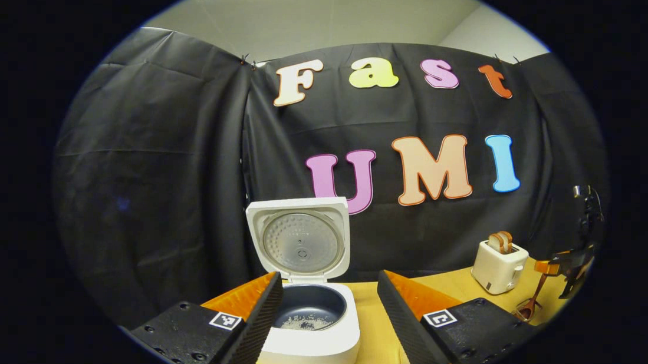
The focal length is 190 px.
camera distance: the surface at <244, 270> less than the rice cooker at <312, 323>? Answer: Nope.
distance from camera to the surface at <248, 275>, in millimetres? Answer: ~716 mm.
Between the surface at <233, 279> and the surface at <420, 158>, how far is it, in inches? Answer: ~37.6 in.
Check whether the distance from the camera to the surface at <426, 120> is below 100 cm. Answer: Yep.
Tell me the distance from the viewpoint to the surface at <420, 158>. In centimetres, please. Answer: ~64.7 cm.
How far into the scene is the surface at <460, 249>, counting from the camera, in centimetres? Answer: ~60.7 cm.
